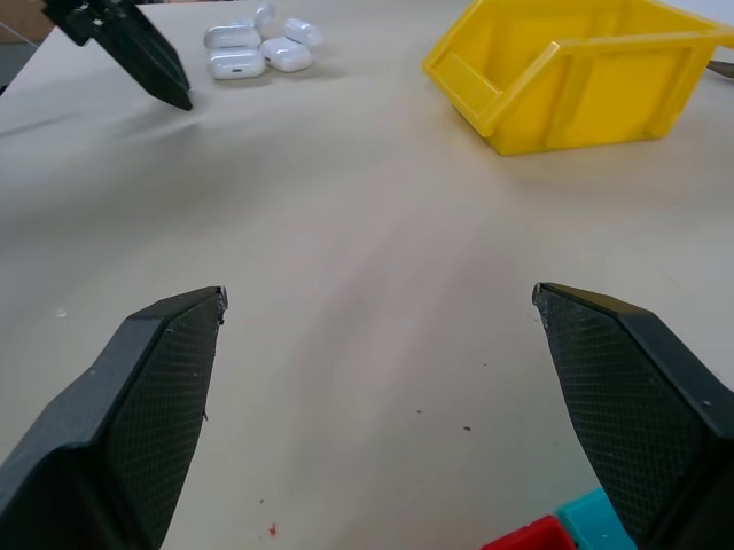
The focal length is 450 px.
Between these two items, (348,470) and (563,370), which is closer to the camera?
(563,370)

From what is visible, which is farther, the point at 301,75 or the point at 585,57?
the point at 301,75

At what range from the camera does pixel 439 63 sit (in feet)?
1.147

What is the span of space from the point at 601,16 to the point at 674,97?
0.378 ft

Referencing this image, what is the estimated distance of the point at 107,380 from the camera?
0.062 m

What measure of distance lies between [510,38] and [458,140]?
4.48 inches

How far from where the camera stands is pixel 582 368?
8.4 cm

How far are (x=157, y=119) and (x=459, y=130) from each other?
227 mm

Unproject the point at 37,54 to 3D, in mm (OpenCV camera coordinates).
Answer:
(-320, -219, 445)

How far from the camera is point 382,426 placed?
0.163m

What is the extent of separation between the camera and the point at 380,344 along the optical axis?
0.624 feet

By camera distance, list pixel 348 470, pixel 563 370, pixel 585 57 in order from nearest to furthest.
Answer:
pixel 563 370, pixel 348 470, pixel 585 57

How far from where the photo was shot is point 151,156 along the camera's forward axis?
0.998 ft

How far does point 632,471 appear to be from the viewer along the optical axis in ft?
0.225

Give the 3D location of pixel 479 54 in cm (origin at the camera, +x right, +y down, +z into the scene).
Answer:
(9.6, -17.6, 35.9)

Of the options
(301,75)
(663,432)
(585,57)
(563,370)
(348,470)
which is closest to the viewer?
(663,432)

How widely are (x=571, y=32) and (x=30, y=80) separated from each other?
18.49 inches

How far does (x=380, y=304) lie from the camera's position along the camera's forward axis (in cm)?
20.6

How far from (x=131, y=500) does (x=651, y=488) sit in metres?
0.073

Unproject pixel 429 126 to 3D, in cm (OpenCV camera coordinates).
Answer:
(5.2, -11.1, 33.8)

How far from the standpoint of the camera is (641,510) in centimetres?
6.7

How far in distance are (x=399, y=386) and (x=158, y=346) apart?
0.121 meters

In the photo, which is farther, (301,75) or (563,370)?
(301,75)
